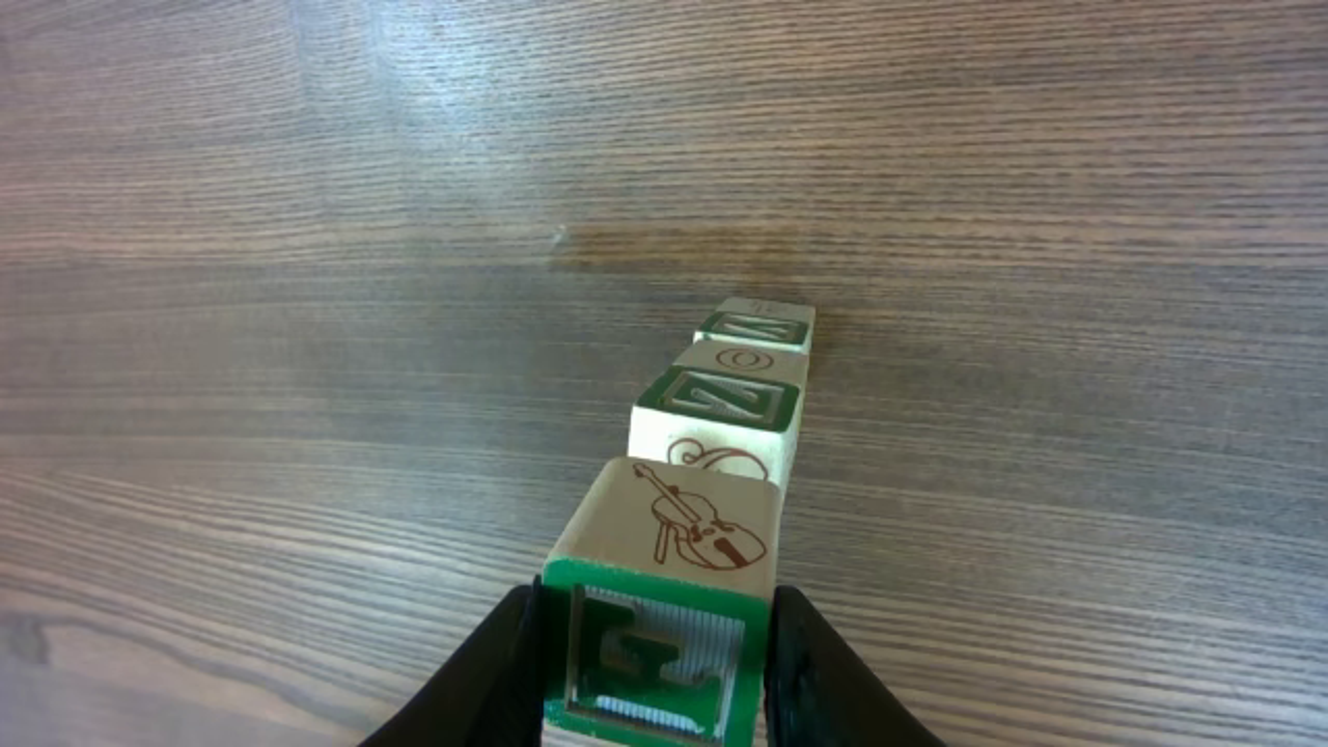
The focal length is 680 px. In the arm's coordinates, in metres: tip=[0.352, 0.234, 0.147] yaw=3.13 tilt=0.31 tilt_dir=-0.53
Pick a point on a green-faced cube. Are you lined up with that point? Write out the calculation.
Green-faced cube: pixel (660, 559)
Where the gripper would land: (656, 618)
Gap right in the picture ≈ 0.001 m
Gap up in the picture ≈ 0.011 m
Picture right, in the arm's axes = (cos(yaw), sin(yaw)) = (cos(3.13), sin(3.13)) = (-1.000, 0.012)
Picture up, in the arm's axes = (-sin(yaw), cos(yaw)) = (-0.012, -1.000)
Move = gap right × picture right + gap up × picture up = 0.001 × (-1.000, 0.012) + 0.011 × (-0.012, -1.000) = (-0.001, -0.011) m
New position = tip + move = (0.352, 0.234) + (-0.001, -0.011) = (0.351, 0.223) m
Length of the move = √((-0.001)² + (-0.011)²) = 0.011 m
Lined up (within 0.02 m)? 0.011 < 0.02, so yes
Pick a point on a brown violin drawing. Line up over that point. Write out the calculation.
Brown violin drawing: pixel (716, 542)
Where the gripper would land: (656, 618)
Gap right in the picture ≈ 0.007 m
Gap up in the picture ≈ 0.011 m
Picture right, in the arm's axes = (cos(yaw), sin(yaw)) = (cos(3.13), sin(3.13)) = (-1.000, 0.012)
Picture up, in the arm's axes = (-sin(yaw), cos(yaw)) = (-0.012, -1.000)
Move = gap right × picture right + gap up × picture up = 0.007 × (-1.000, 0.012) + 0.011 × (-0.012, -1.000) = (-0.007, -0.011) m
New position = tip + move = (0.352, 0.234) + (-0.007, -0.011) = (0.345, 0.223) m
Length of the move = √((-0.007)² + (-0.011)²) = 0.013 m
Lined up already (within 0.02 m)? 0.013 < 0.02, so yes
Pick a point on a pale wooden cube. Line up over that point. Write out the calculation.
Pale wooden cube: pixel (716, 413)
Where the gripper would land: (656, 618)
Gap right in the picture ≈ 0.000 m
Gap up in the picture ≈ 0.016 m
Picture right, in the arm's axes = (cos(yaw), sin(yaw)) = (cos(3.13), sin(3.13)) = (-1.000, 0.012)
Picture up, in the arm's axes = (-sin(yaw), cos(yaw)) = (-0.012, -1.000)
Move = gap right × picture right + gap up × picture up = 0.000 × (-1.000, 0.012) + 0.016 × (-0.012, -1.000) = (0.000, -0.016) m
New position = tip + move = (0.352, 0.234) + (0.000, -0.016) = (0.352, 0.218) m
Length of the move = √(0.000² + (-0.016)²) = 0.016 m
Lined up already (within 0.02 m)? 0.016 < 0.02, so yes
